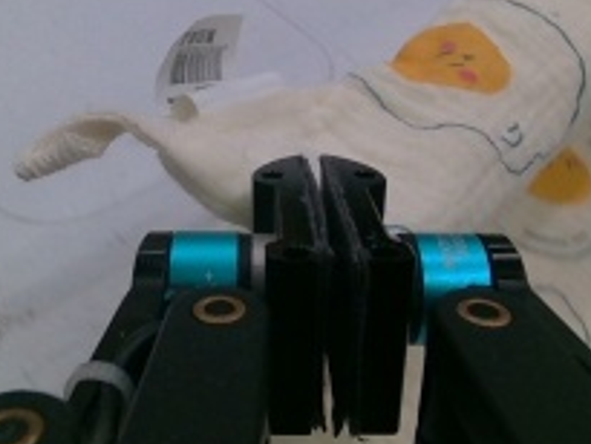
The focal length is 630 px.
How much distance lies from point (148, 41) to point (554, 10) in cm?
14.7

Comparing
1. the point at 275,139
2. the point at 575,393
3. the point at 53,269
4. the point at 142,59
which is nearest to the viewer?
the point at 575,393

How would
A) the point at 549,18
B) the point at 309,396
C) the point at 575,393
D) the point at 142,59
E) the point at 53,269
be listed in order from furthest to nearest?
the point at 142,59
the point at 549,18
the point at 53,269
the point at 309,396
the point at 575,393

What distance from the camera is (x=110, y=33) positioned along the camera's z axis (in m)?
0.24

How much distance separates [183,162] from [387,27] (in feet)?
0.62

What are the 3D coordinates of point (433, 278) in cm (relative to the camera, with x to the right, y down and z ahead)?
(1.8, 0.7, 8.2)

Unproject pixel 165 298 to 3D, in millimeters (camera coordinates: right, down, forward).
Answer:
(-17, 10, 81)

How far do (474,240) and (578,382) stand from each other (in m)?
0.03

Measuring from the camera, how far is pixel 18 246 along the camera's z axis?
0.17 meters

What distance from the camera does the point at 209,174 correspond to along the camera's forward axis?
113mm

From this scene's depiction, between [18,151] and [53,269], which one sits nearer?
[53,269]

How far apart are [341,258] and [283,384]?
0.70 inches

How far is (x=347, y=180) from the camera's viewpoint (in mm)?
96

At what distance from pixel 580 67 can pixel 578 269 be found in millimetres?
63

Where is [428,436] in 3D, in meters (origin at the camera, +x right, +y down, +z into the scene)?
(0.016, 0.026, 0.079)

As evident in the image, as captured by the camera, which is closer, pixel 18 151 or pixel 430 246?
pixel 430 246

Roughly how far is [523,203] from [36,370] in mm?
162

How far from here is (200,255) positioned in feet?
0.27

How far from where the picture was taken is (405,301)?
0.08 m

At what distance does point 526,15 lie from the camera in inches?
7.44

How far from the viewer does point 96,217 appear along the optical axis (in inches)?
7.31

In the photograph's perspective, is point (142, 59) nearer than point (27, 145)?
No

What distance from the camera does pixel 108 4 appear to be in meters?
0.25
